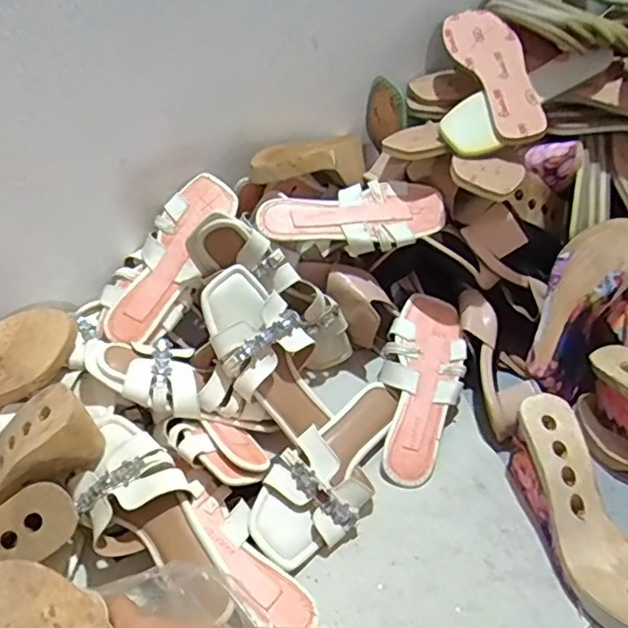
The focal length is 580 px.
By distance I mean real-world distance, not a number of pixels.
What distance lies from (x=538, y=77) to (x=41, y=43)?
2.106ft

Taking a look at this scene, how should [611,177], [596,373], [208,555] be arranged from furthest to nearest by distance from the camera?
[611,177] → [596,373] → [208,555]

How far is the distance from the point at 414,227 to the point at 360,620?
1.478ft

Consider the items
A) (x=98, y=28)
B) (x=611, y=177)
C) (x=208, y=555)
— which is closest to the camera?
(x=208, y=555)

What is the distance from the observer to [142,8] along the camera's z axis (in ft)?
1.962

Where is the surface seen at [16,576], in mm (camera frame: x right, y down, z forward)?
(-181, 160, 343)

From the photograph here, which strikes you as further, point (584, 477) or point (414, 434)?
point (414, 434)

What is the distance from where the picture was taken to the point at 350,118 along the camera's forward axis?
2.782 ft

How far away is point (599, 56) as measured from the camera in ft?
2.474

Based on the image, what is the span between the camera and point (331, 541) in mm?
575

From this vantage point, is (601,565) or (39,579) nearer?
(39,579)

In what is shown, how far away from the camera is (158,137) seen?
0.675m

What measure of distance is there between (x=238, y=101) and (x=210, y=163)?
82 mm

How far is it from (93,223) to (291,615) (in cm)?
47.8

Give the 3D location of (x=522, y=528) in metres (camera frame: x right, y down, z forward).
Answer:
(0.217, 0.224, 0.604)

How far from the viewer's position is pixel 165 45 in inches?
24.82

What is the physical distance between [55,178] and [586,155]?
2.108 feet

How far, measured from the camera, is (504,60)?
2.479ft

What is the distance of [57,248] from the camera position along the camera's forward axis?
0.668m

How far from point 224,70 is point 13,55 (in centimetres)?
23.2

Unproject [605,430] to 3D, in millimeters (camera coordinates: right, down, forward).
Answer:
(332, 133, 667)

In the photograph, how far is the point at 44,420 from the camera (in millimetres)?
522

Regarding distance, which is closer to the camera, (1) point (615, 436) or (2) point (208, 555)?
(2) point (208, 555)
